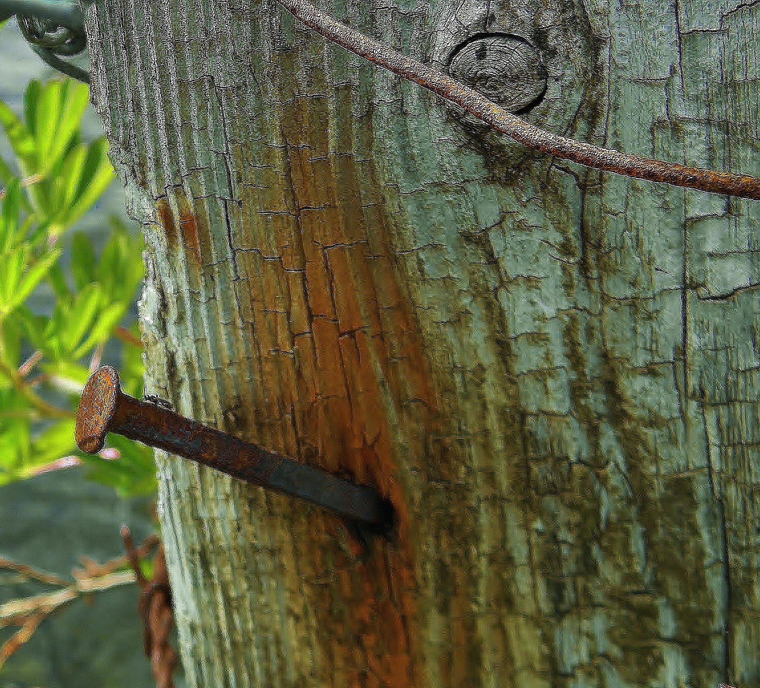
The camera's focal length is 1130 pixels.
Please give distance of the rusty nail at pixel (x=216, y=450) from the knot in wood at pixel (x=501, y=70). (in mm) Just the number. 61
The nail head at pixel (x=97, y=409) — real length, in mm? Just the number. 12
